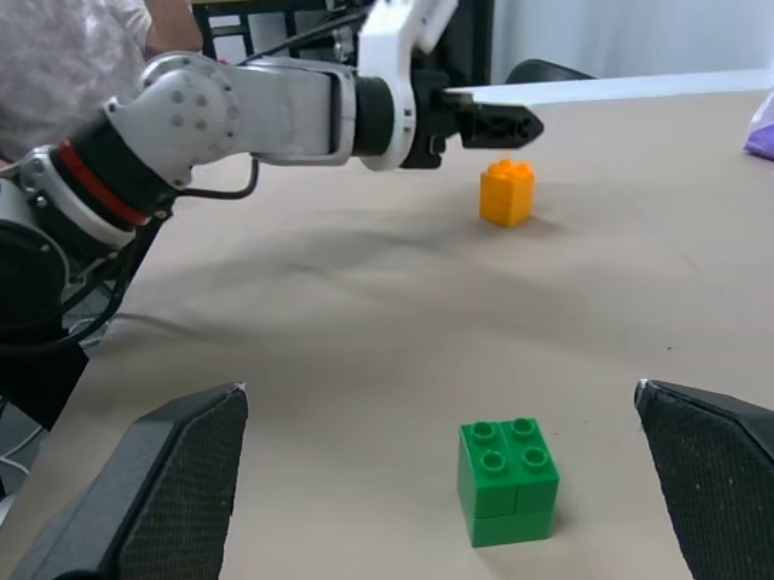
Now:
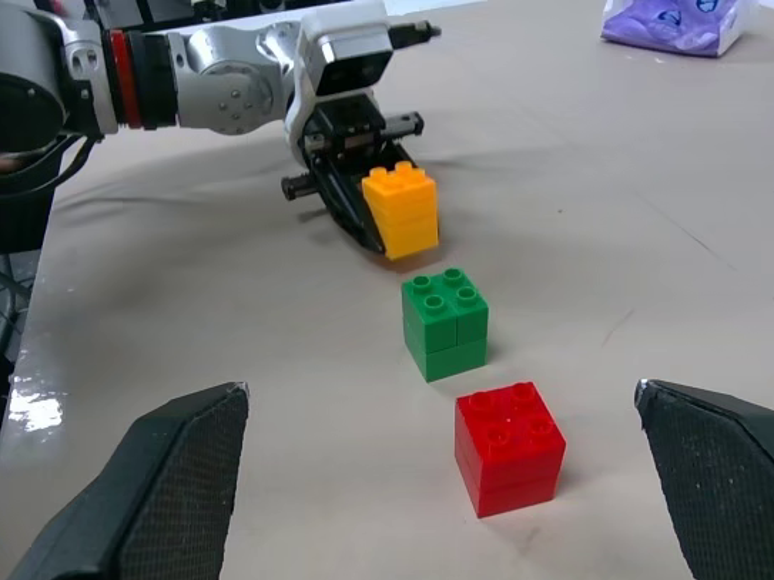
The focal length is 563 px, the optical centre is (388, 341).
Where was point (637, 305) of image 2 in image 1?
hidden
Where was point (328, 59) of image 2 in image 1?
moved
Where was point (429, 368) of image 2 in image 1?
[476, 525]
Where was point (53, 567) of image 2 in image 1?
on the gripper
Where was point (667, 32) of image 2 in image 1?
out of view
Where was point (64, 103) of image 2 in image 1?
moved
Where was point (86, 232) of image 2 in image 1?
[169, 289]
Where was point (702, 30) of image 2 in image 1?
out of view
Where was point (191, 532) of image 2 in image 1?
on the gripper
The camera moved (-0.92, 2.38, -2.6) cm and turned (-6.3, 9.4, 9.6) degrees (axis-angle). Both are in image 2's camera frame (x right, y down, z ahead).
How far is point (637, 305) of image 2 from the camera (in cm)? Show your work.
Match in image 1: hidden, so can't triangulate
Depth by eye ≈ 23.0 cm
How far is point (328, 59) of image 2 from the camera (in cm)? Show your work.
Match in image 1: it moved, so can't triangulate
Depth by eye ≈ 23.6 cm
